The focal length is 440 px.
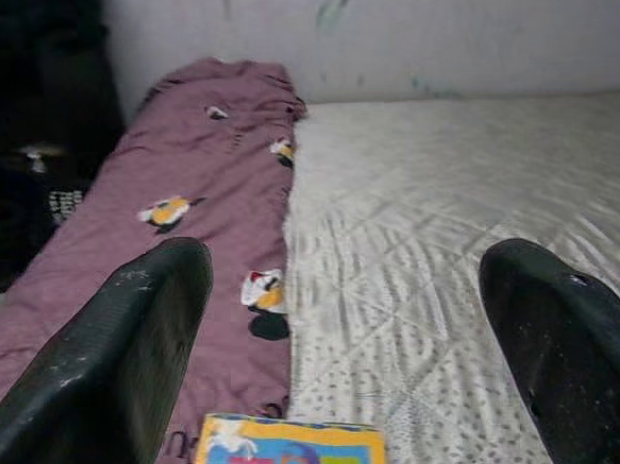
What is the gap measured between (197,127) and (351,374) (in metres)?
0.810

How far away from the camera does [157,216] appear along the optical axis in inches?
32.20

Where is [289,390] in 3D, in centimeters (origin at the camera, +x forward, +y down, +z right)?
(51.0, 18.8, -2.4)

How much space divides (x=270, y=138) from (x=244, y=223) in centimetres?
37.6

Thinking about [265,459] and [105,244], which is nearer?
[265,459]

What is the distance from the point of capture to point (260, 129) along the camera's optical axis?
3.709 ft

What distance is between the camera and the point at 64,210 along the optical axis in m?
1.172

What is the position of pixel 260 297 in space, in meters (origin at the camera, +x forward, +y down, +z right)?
(0.621, 0.095, -0.071)

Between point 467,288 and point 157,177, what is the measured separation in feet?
2.203

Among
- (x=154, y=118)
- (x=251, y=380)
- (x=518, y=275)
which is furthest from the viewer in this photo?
(x=154, y=118)

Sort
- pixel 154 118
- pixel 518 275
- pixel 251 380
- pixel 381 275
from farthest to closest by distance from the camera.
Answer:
pixel 154 118, pixel 381 275, pixel 251 380, pixel 518 275

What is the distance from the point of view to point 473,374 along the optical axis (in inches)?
20.55

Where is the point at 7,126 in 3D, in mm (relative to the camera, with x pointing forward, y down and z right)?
(1076, -258, -739)

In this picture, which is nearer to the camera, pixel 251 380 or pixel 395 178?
pixel 251 380

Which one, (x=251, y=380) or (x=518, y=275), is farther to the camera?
(x=251, y=380)

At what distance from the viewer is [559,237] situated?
74.9 cm

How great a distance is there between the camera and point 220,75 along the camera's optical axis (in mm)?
1302

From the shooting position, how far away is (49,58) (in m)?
1.005

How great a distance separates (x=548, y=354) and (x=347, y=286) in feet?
1.961

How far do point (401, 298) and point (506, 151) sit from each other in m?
0.626

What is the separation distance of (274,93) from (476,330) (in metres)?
0.927

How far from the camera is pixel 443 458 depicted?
0.439 m

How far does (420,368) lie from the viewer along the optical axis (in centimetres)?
53.2
